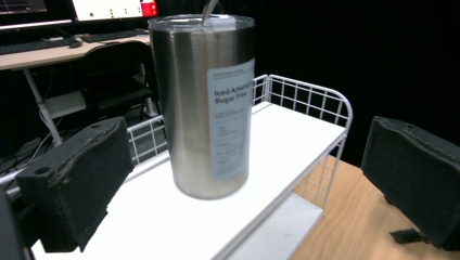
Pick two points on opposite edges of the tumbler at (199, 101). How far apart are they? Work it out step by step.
Actual span: about 7.8 cm
Opposite edges: (161, 107), (252, 93)
Span in the image = sqrt((252 - 161)^2 + (107 - 93)^2) = 92 px
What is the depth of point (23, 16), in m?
1.55
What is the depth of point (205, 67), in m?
0.17
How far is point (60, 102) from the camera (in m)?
1.64
